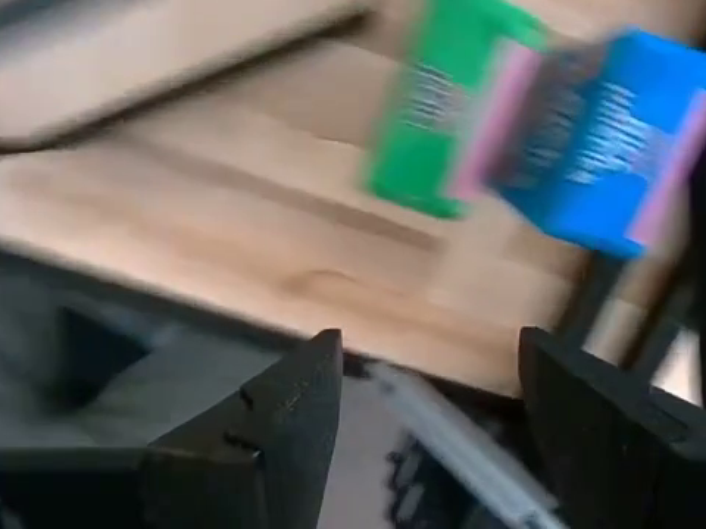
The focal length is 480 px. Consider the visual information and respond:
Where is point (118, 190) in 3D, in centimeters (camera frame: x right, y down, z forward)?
(-14.8, -4.7, 31.5)

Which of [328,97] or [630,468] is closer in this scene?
[630,468]

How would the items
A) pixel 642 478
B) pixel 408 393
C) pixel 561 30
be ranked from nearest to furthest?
pixel 642 478
pixel 561 30
pixel 408 393

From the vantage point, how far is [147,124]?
0.298m

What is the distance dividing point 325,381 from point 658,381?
31.8cm

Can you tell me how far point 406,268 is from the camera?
0.314 meters

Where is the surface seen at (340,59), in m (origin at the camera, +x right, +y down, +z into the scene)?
(-0.007, -0.118, 0.275)

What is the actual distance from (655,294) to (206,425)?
32.5cm

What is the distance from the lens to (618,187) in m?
0.160

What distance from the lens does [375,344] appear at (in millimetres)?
335

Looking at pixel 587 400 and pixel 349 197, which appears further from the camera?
pixel 349 197

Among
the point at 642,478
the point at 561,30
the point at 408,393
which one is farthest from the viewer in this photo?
the point at 408,393

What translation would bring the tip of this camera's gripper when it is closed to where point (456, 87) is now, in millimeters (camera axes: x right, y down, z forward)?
(15, -78, 48)

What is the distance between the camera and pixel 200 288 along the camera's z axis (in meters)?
0.333

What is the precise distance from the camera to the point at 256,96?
0.286 metres

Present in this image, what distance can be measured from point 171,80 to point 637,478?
26.4 centimetres

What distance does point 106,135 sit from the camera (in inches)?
11.92

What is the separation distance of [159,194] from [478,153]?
8.79 inches

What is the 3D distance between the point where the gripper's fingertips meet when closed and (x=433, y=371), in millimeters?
241

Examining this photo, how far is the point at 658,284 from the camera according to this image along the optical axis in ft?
0.980

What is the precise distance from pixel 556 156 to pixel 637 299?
182 mm

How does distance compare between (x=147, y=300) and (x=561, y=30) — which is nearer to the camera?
(x=561, y=30)

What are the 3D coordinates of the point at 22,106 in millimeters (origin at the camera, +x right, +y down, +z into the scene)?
(-169, -81, 257)

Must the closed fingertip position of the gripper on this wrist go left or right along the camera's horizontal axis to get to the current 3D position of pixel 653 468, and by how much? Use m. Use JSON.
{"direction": "right", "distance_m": 0.018}

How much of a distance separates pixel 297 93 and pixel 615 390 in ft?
0.838

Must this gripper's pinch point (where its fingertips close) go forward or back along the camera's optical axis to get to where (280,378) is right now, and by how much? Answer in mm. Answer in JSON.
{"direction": "back", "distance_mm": 30}

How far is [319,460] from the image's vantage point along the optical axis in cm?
8.4
